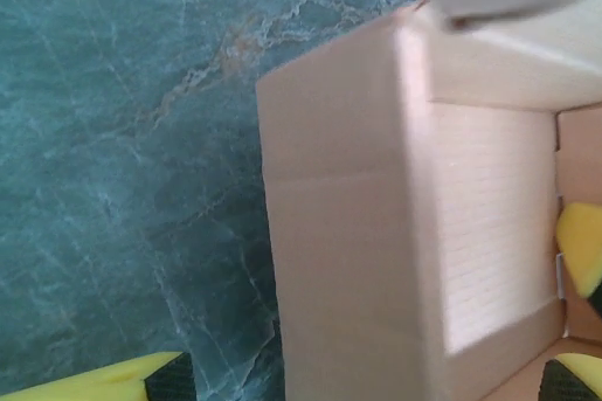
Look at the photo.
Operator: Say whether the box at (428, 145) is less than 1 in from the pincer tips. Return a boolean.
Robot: False
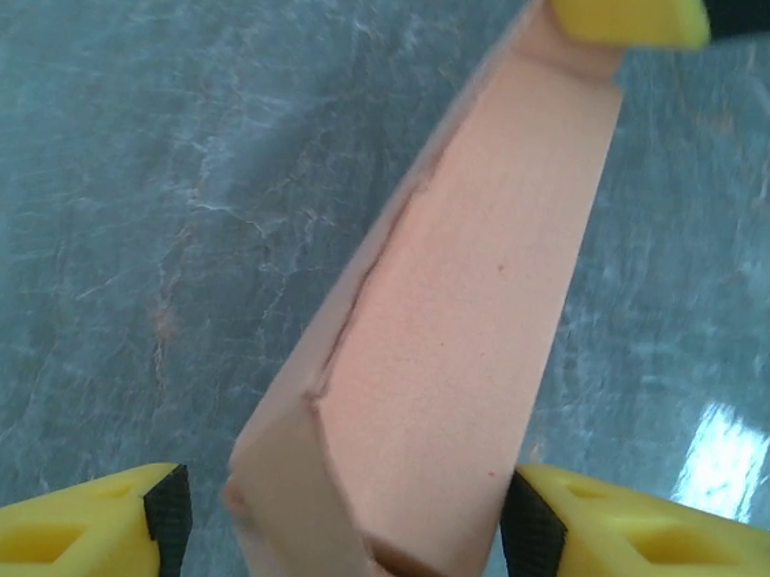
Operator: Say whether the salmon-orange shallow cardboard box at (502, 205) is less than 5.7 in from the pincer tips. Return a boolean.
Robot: True
